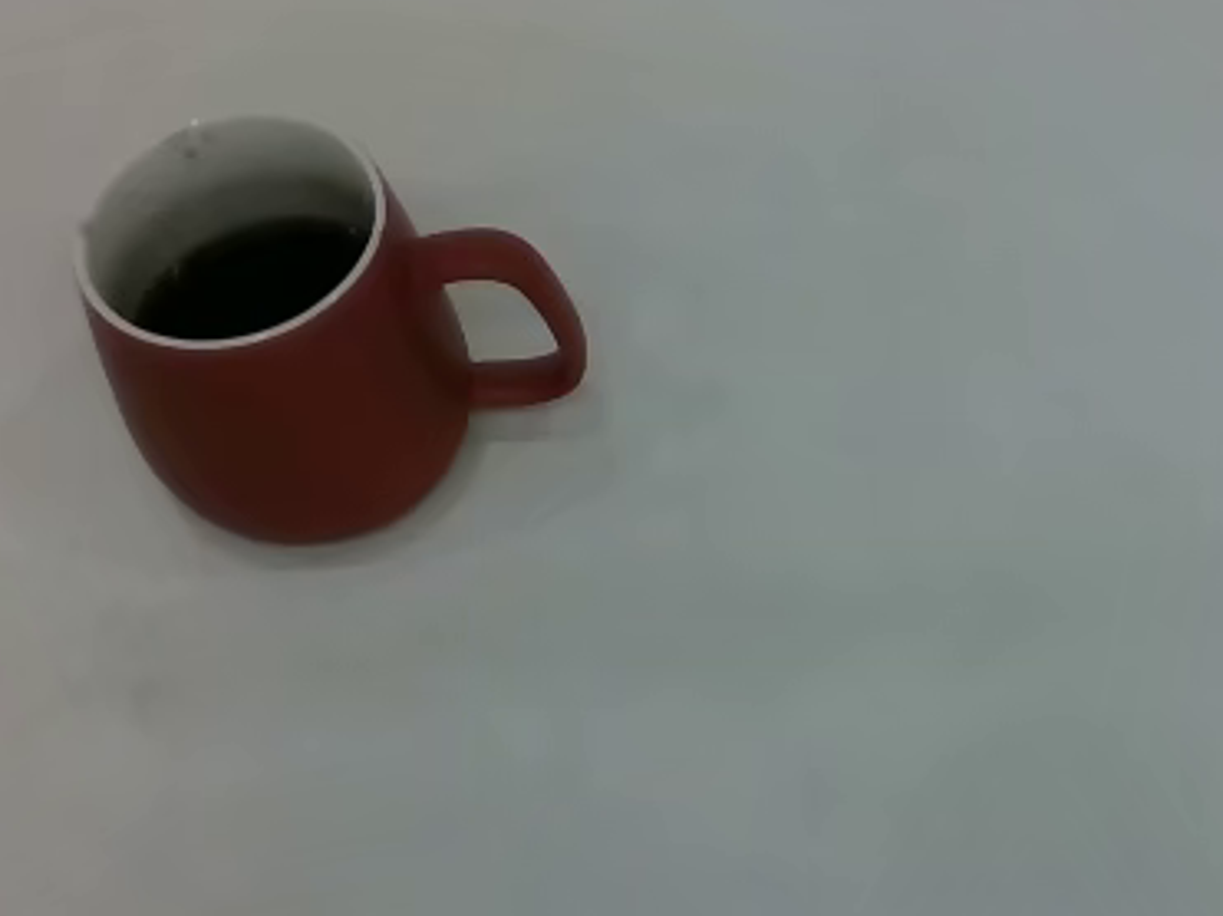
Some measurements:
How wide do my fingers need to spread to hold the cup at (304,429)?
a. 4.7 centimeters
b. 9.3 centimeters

b. 9.3 centimeters

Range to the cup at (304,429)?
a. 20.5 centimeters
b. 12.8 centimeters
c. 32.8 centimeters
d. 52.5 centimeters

d. 52.5 centimeters

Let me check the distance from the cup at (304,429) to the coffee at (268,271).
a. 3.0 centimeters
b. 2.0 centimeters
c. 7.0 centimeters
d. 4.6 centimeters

c. 7.0 centimeters

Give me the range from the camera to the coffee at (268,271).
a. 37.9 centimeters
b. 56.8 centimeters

b. 56.8 centimeters

